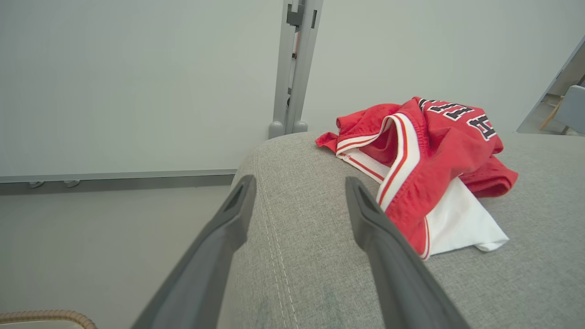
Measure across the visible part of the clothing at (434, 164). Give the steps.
True size ~ 18.5 cm
Edges: (379, 104), (505, 241)
Size in the image = sqrt((505 - 379)**2 + (241 - 104)**2) = 186 px
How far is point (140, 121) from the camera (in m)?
0.520
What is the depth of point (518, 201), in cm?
23.3
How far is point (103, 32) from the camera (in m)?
0.405
